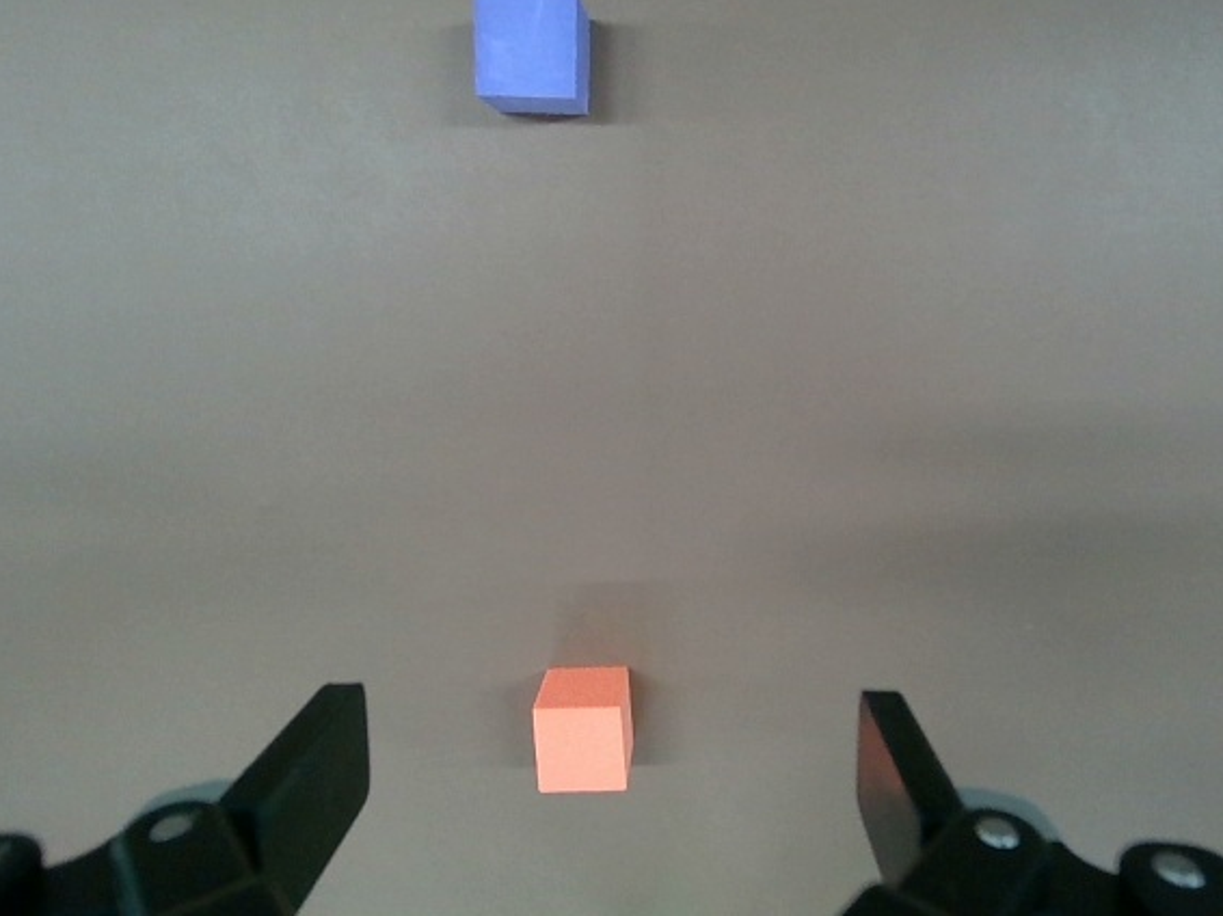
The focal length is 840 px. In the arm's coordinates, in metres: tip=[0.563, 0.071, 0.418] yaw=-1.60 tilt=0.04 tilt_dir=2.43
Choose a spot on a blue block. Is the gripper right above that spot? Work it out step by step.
Blue block: pixel (532, 42)
Going straight down, the gripper lands at: (670, 396)
Error right in the image ≈ -0.074 m
Error up in the image ≈ 0.217 m
Image right, in the arm's axes = (cos(yaw), sin(yaw)) = (cos(-1.60), sin(-1.60)) = (-0.029, -1.000)
Image up, in the arm's axes = (-sin(yaw), cos(yaw)) = (1.000, -0.029)
Move = error right · image right + error up · image up = -0.074 · (-0.029, -1.000) + 0.217 · (1.000, -0.029) = (0.219, 0.068) m
New position = tip + move = (0.563, 0.071) + (0.219, 0.068) = (0.782, 0.139) m
Length of the move = √(0.219² + 0.068²) = 0.229 m
Lined up (within 0.02 m)? 0.229 ≥ 0.02, so no
